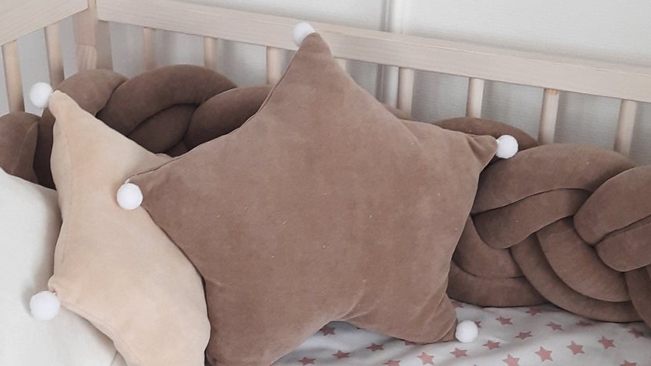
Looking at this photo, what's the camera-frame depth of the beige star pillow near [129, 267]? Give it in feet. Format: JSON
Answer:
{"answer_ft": 4.2}
